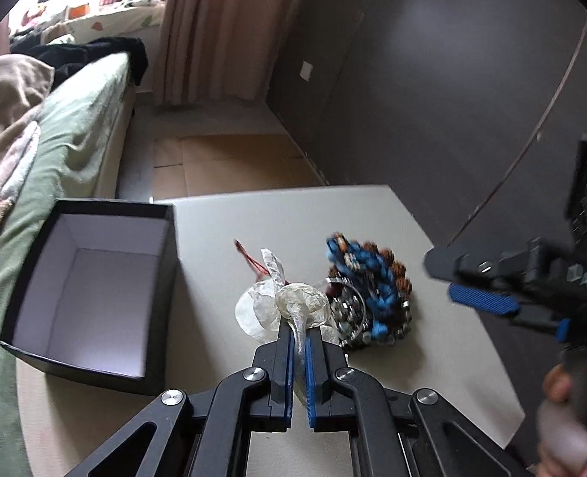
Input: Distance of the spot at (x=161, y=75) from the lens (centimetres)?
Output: about 107.3 cm
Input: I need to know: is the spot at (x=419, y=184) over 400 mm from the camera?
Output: yes
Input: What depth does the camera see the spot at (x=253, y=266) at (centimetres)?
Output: about 21.9 cm
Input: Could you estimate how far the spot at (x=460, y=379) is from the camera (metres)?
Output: about 0.186 m
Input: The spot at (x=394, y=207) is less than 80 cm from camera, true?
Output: yes
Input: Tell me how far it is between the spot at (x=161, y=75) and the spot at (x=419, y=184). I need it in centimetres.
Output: about 133.9 cm
